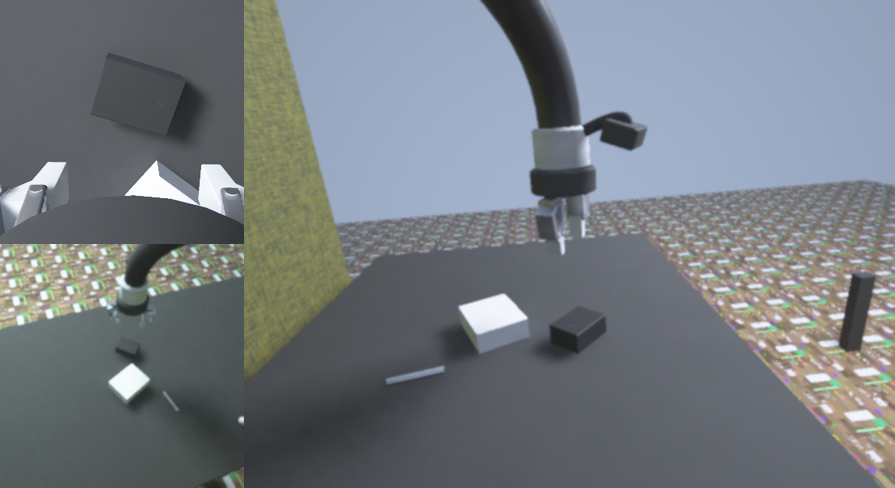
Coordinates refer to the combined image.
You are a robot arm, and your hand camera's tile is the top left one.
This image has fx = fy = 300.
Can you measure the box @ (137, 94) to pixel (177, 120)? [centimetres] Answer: About 5.5 cm apart.
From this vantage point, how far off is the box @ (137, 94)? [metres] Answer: Roughly 0.234 m.
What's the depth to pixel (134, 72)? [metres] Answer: Approximately 0.228 m.
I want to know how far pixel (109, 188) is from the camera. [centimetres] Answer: That's 29.6 cm.
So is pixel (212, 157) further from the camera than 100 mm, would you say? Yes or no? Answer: yes
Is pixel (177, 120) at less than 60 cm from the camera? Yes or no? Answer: yes
